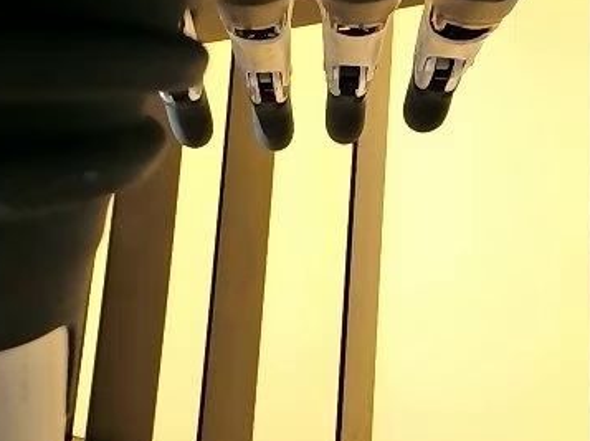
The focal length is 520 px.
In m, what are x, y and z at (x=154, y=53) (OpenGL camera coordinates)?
(-0.016, 0.019, -0.061)

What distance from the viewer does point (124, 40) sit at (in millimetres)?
56

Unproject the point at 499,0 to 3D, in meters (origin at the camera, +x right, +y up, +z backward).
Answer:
(0.034, 0.036, -0.095)

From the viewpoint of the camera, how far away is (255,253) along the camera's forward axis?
676mm

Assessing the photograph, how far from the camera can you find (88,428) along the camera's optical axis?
2.280 feet

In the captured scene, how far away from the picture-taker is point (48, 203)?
5.6 cm

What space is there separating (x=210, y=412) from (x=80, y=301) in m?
0.636

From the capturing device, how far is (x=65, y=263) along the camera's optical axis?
0.064 metres

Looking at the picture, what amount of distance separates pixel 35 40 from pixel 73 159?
0.038 feet

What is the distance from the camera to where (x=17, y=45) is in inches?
1.95

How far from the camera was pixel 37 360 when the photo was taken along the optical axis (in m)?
0.065

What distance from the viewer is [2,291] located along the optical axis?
0.058 m

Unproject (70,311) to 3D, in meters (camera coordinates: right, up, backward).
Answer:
(-0.030, -0.012, -0.068)

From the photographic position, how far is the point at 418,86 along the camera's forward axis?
15.9 centimetres
